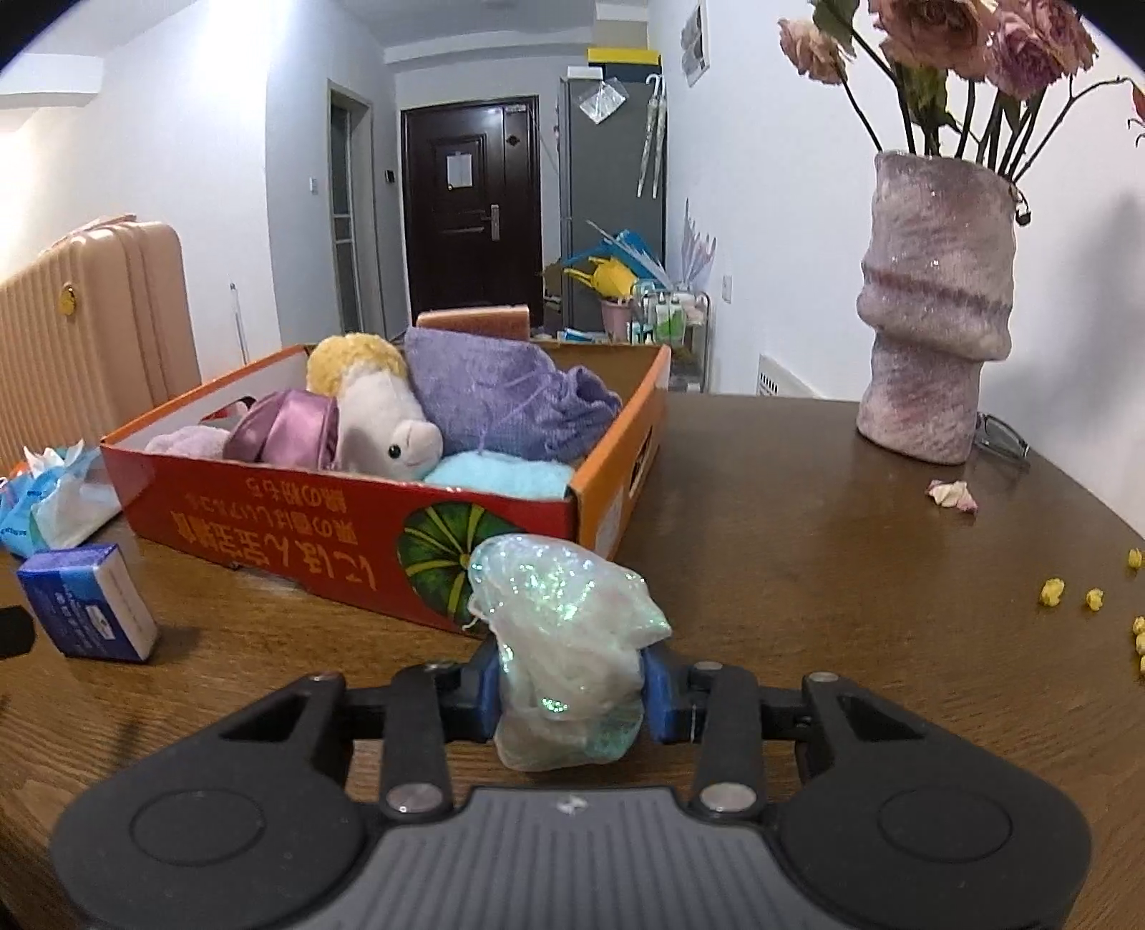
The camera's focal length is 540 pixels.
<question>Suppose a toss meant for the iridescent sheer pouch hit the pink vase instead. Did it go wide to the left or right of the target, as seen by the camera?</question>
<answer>right</answer>
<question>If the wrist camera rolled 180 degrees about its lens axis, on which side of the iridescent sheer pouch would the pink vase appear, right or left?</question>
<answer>left</answer>
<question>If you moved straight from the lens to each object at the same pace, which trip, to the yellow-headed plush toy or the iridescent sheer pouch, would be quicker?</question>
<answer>the iridescent sheer pouch</answer>
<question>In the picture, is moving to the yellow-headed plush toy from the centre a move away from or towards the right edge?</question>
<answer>away from</answer>
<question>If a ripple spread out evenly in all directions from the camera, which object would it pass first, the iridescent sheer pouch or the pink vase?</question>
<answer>the iridescent sheer pouch</answer>
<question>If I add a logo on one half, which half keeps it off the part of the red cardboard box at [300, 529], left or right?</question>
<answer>right</answer>
